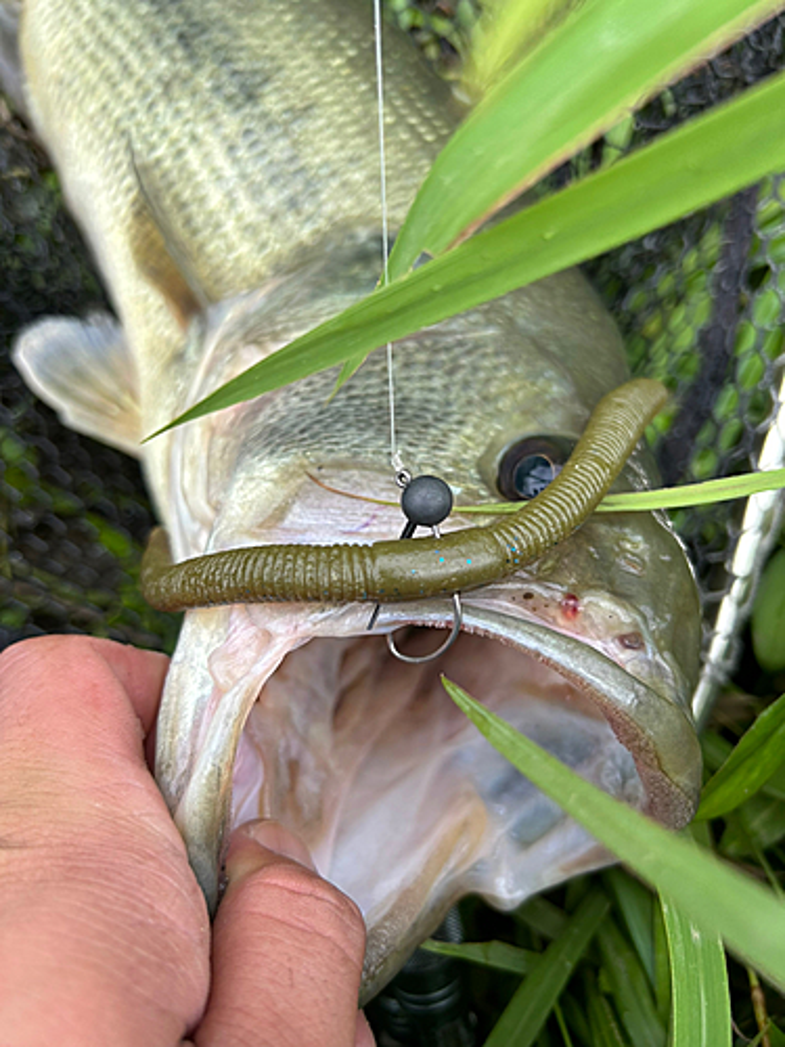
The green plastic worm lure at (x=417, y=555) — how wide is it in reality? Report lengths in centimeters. 1.0 cm
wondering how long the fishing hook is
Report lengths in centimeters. 3.4 cm
